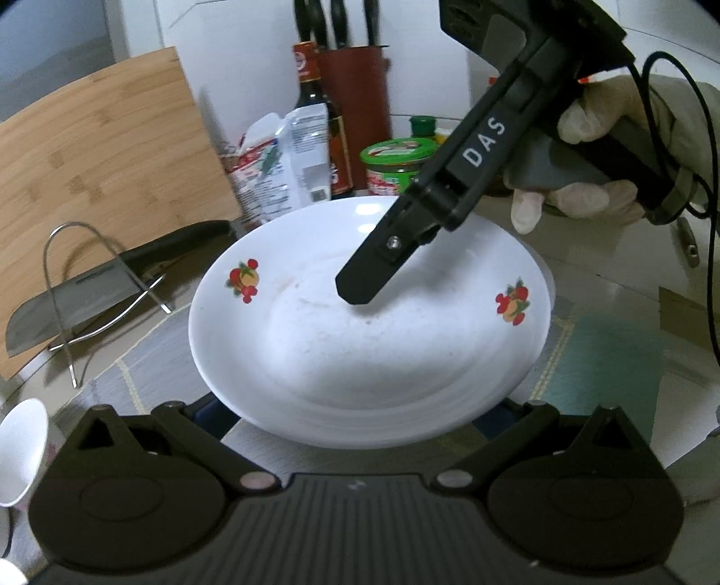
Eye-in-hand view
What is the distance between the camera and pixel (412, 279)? 0.200 meters, roughly.
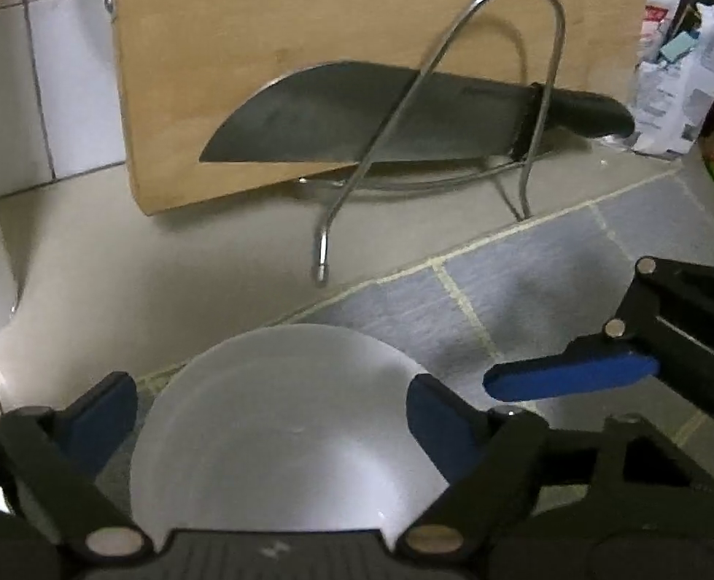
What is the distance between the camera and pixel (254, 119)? 0.184 meters, roughly.
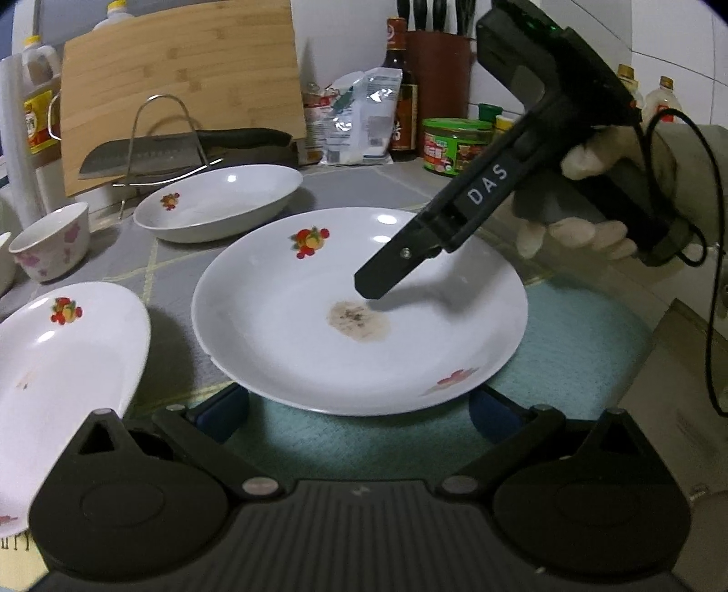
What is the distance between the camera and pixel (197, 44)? 0.322 meters, roughly.
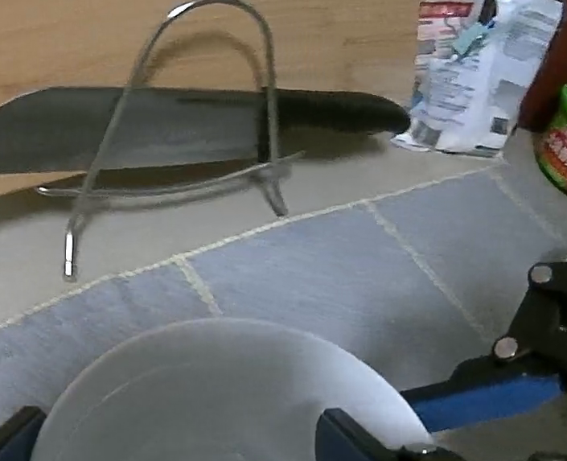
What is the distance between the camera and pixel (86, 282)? 0.312 meters, roughly.
